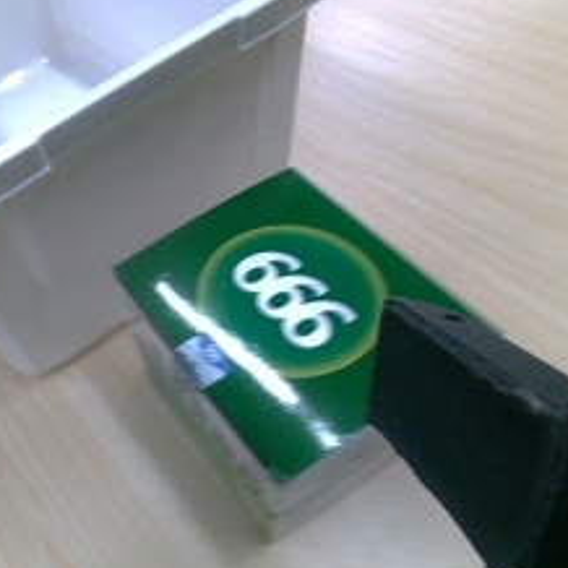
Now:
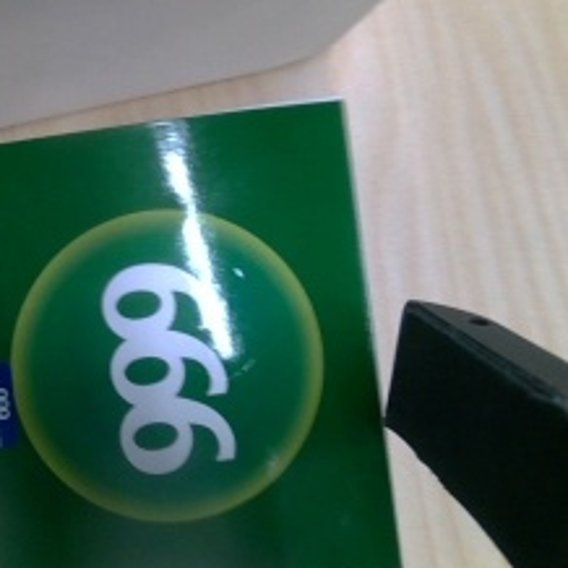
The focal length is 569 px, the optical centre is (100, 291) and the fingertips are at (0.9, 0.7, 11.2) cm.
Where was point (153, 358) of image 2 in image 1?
[279, 293]
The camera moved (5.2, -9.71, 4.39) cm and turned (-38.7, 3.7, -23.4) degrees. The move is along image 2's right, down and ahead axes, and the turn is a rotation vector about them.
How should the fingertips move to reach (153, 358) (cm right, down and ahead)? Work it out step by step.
Same point in image 1: (279, 293)
Lens distortion: small
Without the rotation = (279, 293) rotated by (38.7, -3.7, 23.4) degrees = (343, -52)
Shift in y = -52 − 358 = -410 px
Pixels from centre = -52 − 291 = -343 px
Depth = (focal length × move down − pixels from centre × move ahead) / shift = (569 × (-9.71) − (-343) × 4.39) / (-410) = (-5524.99 − (-1505.77)) / (-410) = -4019.22 / (-410) = 9.8 cm
Right of the camera = (x − centre x) × depth / focal length = (153 − 100) × 9.8 / 569 = 0.9 cm
Down from the camera = (y − centre y) × depth / focal length = (358 − 291) × 9.8 / 569 = 1.2 cm
Offset = (right, down, depth) − fingertips = (0.9, 1.2, 9.8) − (0.9, 0.7, 11.2) = (0.0, 0.5, -1.4) cm
If I closed now, would that point be between the fingertips? yes
